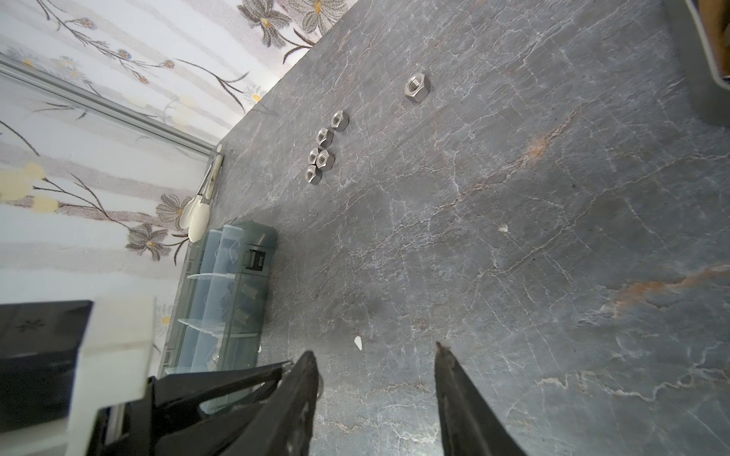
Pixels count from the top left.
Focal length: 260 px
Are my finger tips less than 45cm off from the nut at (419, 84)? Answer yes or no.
yes
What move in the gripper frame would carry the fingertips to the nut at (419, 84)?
right by 5.1cm; up by 8.3cm; forward by 23.6cm
